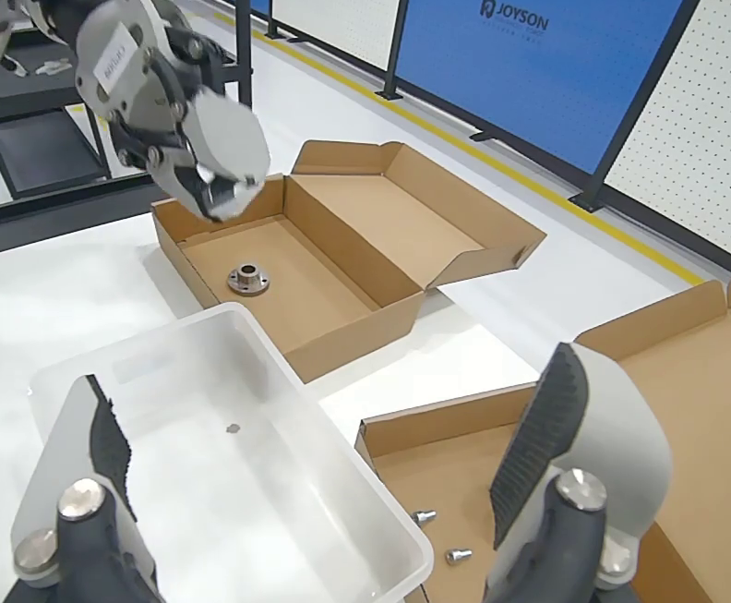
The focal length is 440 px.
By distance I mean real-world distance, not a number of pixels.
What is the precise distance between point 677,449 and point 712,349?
12.2 centimetres

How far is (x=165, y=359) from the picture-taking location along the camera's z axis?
1.337 ft

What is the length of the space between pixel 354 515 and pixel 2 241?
925mm

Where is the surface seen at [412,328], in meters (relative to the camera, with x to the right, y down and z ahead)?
(0.053, 0.039, 0.556)

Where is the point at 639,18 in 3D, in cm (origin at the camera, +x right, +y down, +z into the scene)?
(104.2, -107.5, 171.8)

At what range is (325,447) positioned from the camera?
0.372 m

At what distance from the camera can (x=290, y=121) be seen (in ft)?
7.273

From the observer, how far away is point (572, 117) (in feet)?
6.654

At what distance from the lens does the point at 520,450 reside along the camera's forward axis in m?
0.098

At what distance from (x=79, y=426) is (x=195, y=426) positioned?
1.170 feet

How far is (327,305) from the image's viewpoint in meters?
0.570

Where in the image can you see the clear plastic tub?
[298, 508]

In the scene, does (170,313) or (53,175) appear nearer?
(170,313)

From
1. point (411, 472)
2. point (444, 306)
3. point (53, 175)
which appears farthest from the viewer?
point (53, 175)

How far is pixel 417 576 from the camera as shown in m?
0.290

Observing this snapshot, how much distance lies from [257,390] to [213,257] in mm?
239

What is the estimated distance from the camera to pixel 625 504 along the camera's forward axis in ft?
0.259

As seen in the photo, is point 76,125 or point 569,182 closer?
point 76,125
